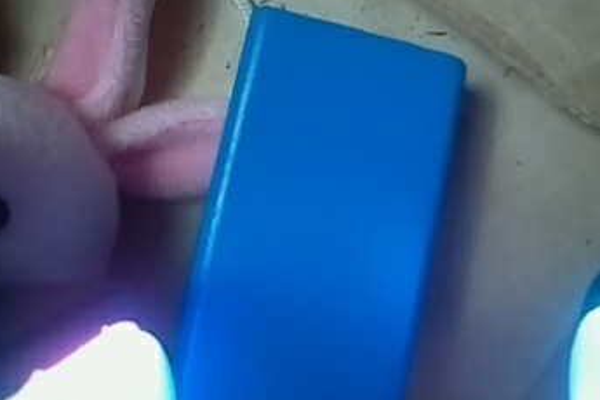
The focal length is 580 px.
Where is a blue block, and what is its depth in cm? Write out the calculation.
Location: (320, 216)
Edge pixels: (196, 255), (422, 298)
Size in the image = √((422 − 196)² + (298 − 255)²) = 230 px
Physical size ≈ 2.9 cm
Distance from the camera = focal length × physical size ÷ size in the image = 580 × 2.9 ÷ 230 = 7.3 cm
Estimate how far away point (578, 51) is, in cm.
8.4
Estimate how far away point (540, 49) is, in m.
0.084
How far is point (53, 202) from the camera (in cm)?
7.5
